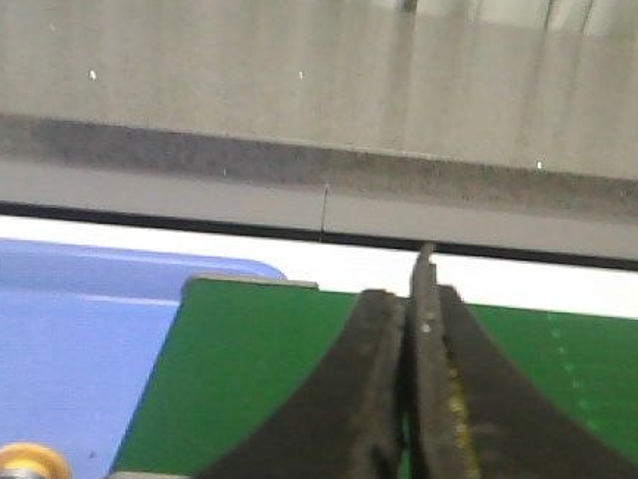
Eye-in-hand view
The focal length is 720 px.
Q: Sideways distance, fingertips to the blue tray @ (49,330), in mm? Answer in JSON. Use signs: + is right.
A: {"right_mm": -222}
Q: Along the approach direction, how far must the gripper still advance to reach the blue tray, in mm? Answer in JSON.
A: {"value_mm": 306}
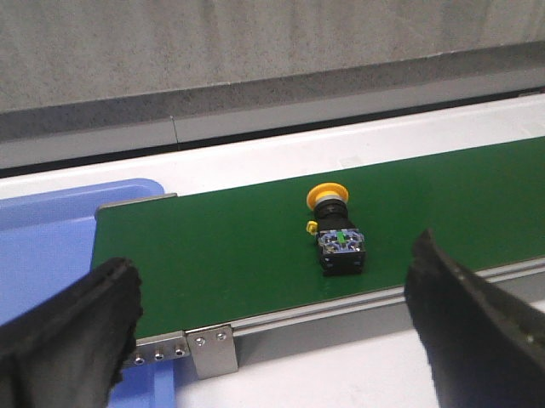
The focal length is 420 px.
Q: Sideways distance, fingertips to the green tray @ (226,255), in mm? Answer in JSON. Count right as positive.
A: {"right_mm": -37}
Q: Along the approach direction, how far must the gripper still advance to reach the green tray @ (226,255), in mm? Answer in JSON.
A: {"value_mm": 219}
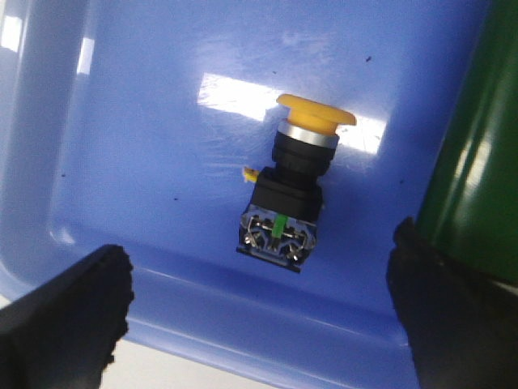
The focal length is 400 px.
Q: Sideways distance, fingertips to the blue tray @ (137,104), in mm? Answer in JSON. Count right as positive.
A: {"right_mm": -63}
Q: Along the approach direction, how far must the gripper still advance to reach the blue tray, in mm? Answer in JSON.
A: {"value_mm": 117}
